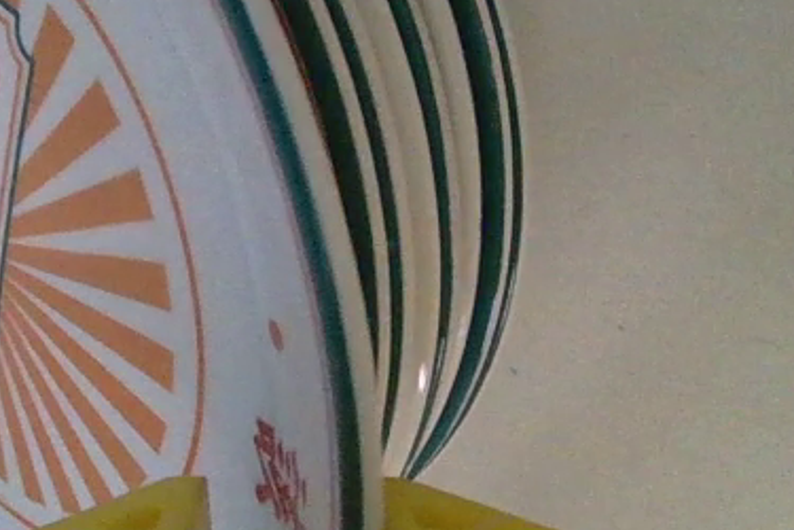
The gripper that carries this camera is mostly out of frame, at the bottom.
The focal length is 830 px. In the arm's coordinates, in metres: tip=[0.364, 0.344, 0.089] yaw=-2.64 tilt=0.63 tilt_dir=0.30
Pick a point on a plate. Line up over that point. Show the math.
Plate: at (5, 109)
Where the gripper would land: (434, 378)
Error right in the picture ≈ -0.068 m
Error up in the picture ≈ 0.035 m
Picture right, in the arm's axes = (cos(yaw), sin(yaw)) = (cos(-2.64), sin(-2.64)) = (-0.877, -0.481)
Picture up, in the arm's axes = (-sin(yaw), cos(yaw)) = (0.481, -0.877)
Move = error right * picture right + error up * picture up = -0.068 * (-0.877, -0.481) + 0.035 * (0.481, -0.877) = (0.076, 0.002) m
Goal = tip + move = (0.364, 0.344) + (0.076, 0.002) = (0.440, 0.346) m
Distance to move = sqrt(0.076^2 + 0.002^2) = 0.076 m
Lined up before the move (within 0.02 m)? 0.076 >= 0.02, so no
